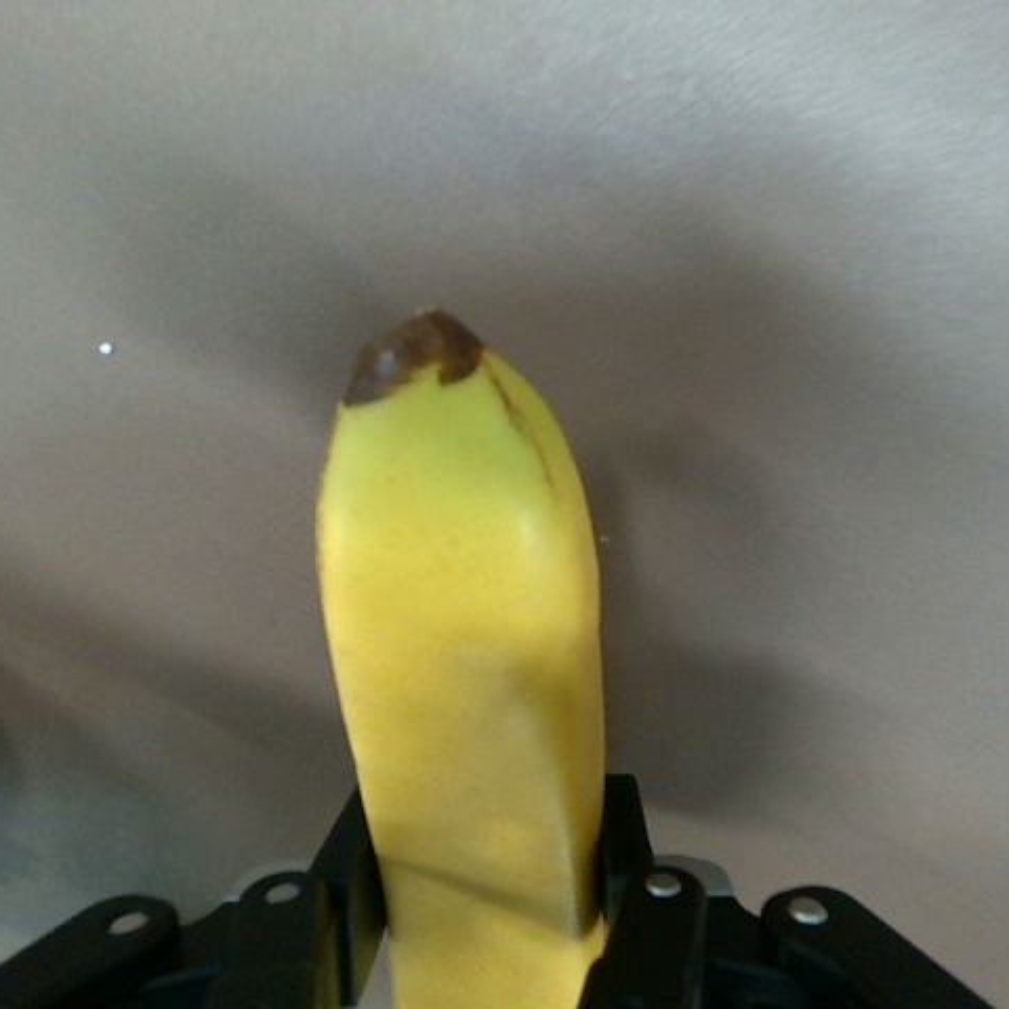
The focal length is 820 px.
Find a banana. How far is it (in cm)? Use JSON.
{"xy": [455, 537], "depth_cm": 9.4}
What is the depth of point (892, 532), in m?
0.135
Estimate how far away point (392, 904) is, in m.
0.128
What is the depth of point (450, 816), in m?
0.117
